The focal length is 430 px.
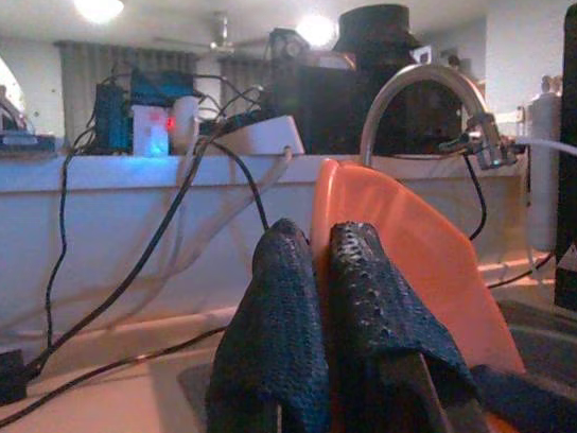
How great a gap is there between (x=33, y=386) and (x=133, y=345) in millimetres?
108

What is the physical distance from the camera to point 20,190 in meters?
0.431

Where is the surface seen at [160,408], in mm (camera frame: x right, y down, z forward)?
(-125, 187, 410)

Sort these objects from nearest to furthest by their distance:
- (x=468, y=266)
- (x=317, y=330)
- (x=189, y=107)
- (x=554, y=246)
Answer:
(x=317, y=330)
(x=468, y=266)
(x=189, y=107)
(x=554, y=246)

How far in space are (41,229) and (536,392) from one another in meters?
0.467

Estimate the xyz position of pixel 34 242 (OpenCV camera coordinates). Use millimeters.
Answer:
(-276, 29, 453)

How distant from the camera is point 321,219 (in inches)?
3.87

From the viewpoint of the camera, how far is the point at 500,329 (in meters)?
0.220

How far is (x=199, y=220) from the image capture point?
1.788 feet

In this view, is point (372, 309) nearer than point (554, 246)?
Yes

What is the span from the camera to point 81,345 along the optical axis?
1.587 feet

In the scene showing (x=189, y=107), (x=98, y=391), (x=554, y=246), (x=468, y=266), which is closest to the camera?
(x=468, y=266)

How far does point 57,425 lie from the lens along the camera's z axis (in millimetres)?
383

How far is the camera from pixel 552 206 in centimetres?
66.8

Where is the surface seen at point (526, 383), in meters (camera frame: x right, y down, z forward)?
(0.113, 0.079, 0.202)

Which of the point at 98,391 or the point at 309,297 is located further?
the point at 98,391

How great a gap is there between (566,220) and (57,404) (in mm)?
721

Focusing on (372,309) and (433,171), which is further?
(433,171)

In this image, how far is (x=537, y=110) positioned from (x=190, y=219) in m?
0.559

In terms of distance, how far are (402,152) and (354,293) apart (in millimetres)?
663

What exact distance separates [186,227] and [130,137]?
5.48 inches

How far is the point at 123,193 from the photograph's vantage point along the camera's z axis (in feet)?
1.622

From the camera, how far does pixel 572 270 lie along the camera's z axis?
0.655 meters
